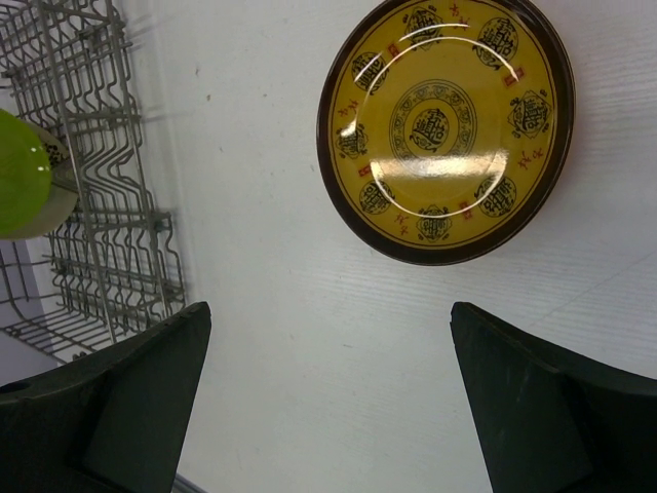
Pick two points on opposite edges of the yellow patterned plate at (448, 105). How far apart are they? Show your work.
Real size ≈ 14.9 cm
Edge pixels: (317, 132), (571, 132)
Size in the image = 571 − 317 = 254 px
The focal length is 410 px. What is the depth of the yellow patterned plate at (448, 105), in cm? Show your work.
Depth = focal length × real size / size in the image = 410 × 14.9 / 254 = 24.1 cm
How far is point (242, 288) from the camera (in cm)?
39.5
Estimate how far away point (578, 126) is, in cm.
20.8
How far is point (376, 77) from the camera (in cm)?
24.2
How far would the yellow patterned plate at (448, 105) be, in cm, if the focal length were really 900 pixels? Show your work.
Depth = focal length × real size / size in the image = 900 × 14.9 / 254 = 52.8 cm
